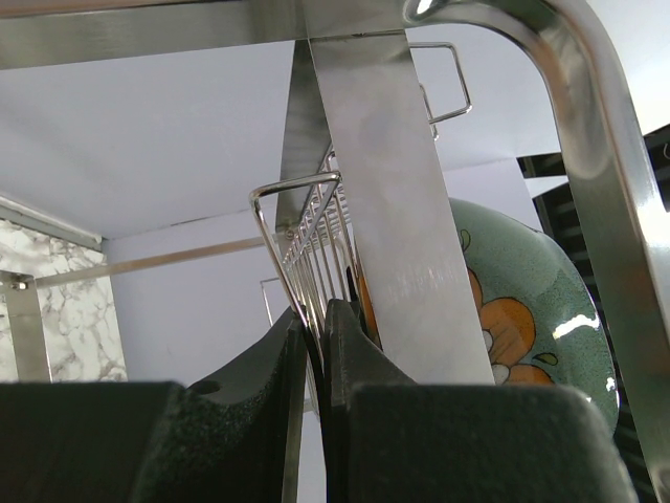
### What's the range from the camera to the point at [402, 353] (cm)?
I'd estimate 13.9 cm.

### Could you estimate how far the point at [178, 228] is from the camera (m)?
Its depth is about 0.882 m.

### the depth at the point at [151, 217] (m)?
It's roughly 0.794 m from the lens.

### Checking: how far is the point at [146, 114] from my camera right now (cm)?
Maybe 46.3 cm.

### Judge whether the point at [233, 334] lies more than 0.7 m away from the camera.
yes

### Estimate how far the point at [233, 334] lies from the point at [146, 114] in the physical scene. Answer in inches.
I'd say 19.8 in.

